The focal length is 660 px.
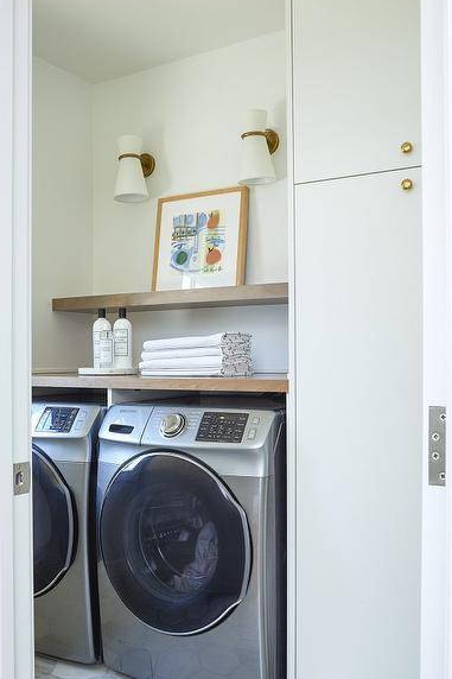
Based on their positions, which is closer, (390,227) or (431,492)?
(431,492)

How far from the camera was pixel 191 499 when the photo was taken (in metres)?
2.01

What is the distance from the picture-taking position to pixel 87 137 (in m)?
3.12

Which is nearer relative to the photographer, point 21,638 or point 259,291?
point 21,638

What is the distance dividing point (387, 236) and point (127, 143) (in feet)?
4.57

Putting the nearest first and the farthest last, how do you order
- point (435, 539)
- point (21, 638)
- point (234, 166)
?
point (435, 539) < point (21, 638) < point (234, 166)

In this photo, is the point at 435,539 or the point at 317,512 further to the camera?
the point at 317,512

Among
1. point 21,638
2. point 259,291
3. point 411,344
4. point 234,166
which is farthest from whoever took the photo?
point 234,166

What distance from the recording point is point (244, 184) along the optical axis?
267 centimetres

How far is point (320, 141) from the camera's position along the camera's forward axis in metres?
1.99

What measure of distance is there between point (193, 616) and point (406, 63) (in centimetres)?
173

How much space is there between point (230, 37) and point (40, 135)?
0.90 metres

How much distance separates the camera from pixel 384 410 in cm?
187

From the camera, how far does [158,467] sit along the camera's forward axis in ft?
6.76

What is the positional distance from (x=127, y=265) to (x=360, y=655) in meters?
1.90

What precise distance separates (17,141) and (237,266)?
167 cm

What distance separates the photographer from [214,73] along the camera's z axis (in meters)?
2.80

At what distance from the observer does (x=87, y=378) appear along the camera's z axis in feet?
7.54

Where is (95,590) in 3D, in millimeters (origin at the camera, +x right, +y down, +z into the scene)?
(-450, 865, 2216)

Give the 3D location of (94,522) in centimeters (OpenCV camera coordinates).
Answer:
(-45, 63, 222)

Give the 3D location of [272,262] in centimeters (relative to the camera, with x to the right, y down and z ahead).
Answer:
(18, -30, 262)

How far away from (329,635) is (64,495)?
98 centimetres

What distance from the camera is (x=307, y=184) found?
2.01m
